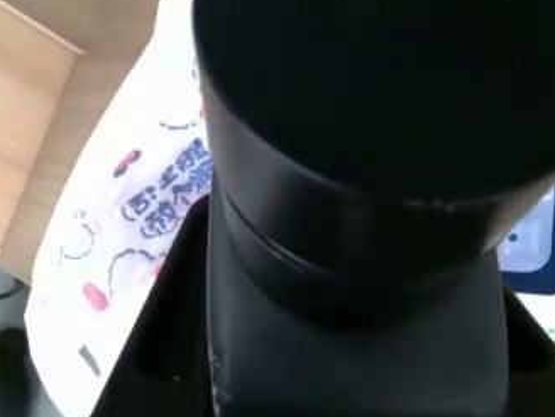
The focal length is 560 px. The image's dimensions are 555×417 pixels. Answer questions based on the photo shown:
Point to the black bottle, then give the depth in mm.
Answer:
(403, 155), 44 mm

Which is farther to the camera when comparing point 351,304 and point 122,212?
point 122,212

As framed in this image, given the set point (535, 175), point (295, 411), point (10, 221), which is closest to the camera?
point (535, 175)

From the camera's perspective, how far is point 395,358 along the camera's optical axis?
7.0cm

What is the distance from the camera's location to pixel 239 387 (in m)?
0.067

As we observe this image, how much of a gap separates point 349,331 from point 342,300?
1.0 cm

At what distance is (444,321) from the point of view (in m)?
0.071

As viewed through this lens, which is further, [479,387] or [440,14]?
[479,387]

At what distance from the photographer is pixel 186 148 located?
0.521 metres

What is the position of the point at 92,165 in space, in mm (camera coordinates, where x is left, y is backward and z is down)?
(143, -427, -33)

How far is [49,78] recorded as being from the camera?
0.798 meters

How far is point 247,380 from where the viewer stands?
0.068 meters

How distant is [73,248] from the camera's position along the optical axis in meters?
0.445

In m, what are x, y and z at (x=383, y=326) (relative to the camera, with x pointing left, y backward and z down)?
(-0.013, -0.070, 0.015)

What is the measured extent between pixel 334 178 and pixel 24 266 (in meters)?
0.760

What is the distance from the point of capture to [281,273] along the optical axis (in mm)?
62

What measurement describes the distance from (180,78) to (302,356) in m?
0.401
